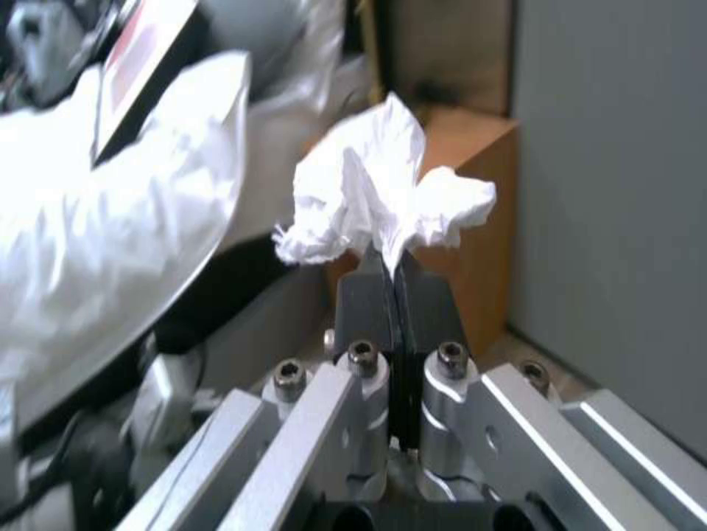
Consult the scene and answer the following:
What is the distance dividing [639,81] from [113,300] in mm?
956

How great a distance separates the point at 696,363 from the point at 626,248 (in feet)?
0.636

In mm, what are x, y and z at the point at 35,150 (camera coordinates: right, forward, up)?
(-734, 824, 193)

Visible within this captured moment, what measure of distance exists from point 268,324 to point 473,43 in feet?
2.324

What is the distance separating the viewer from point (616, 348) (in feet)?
2.539

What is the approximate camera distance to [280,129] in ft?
2.762

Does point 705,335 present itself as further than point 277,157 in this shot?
No

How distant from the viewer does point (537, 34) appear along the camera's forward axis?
25.91 inches

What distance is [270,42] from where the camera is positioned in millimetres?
787

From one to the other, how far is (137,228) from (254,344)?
1.199ft

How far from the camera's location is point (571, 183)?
0.716 metres

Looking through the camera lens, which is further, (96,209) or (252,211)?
(252,211)

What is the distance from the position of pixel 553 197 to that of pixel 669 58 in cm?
27.5

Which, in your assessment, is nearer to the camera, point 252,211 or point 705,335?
point 705,335

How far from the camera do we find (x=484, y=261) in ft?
2.506

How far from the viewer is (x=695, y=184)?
544 millimetres

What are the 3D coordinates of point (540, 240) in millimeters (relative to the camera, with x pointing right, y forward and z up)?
(433, 824, 39)

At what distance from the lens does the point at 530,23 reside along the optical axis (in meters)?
0.660

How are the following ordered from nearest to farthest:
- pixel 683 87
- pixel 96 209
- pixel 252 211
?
pixel 683 87 → pixel 96 209 → pixel 252 211

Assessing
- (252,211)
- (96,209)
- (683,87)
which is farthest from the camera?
(252,211)

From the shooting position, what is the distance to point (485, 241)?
0.743m

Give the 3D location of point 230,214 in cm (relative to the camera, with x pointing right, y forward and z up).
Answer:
(-24.8, 72.3, 7.2)

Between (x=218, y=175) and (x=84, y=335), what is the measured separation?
34.1cm
